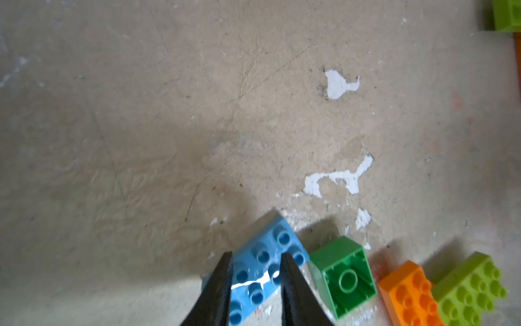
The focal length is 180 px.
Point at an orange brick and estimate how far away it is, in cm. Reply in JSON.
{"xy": [411, 304], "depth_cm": 12.5}
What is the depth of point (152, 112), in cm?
11.0
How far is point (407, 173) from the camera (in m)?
0.151
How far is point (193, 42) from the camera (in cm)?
11.6
